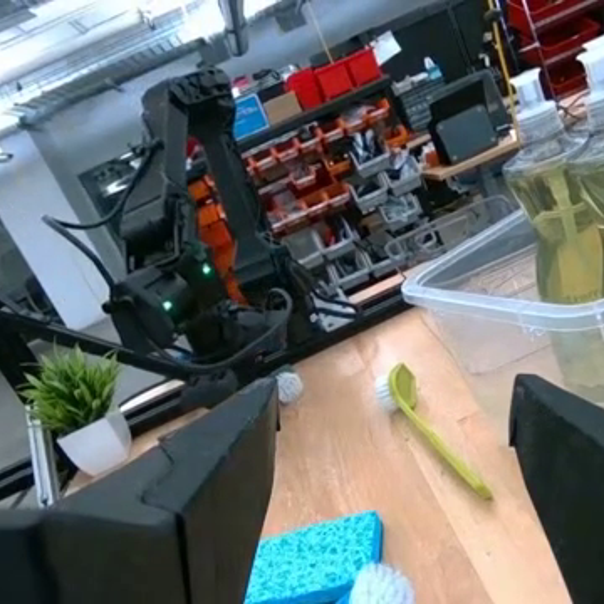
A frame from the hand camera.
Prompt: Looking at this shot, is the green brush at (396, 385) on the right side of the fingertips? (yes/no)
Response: Yes.

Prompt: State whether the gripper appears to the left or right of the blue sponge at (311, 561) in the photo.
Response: right

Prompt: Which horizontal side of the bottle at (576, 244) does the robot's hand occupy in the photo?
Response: left

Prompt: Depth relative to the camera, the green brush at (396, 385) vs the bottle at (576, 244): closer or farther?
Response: farther

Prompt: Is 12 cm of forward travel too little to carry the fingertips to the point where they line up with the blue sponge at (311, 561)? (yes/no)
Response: Yes.

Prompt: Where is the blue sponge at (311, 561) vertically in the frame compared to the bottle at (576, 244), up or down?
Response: down

